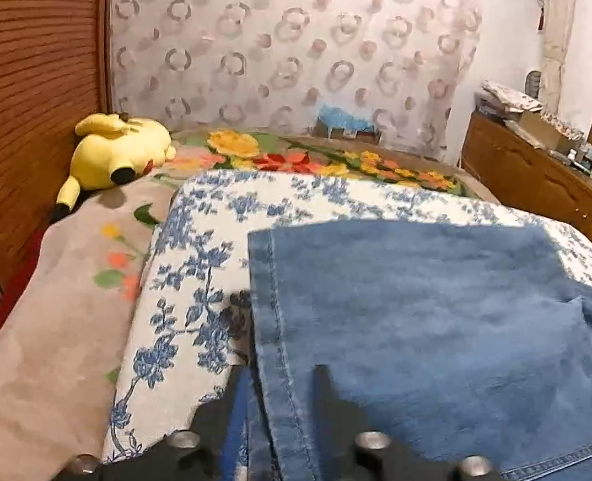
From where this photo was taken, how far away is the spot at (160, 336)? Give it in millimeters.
roughly 192 mm
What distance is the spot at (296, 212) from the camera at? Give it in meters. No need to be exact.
roughly 0.33 m
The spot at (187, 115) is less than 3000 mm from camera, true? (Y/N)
Y
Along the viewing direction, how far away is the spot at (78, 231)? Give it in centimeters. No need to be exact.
roughly 61 cm
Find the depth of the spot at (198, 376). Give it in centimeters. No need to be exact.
roughly 17 cm
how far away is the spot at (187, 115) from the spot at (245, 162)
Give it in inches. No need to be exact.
roughly 41 in
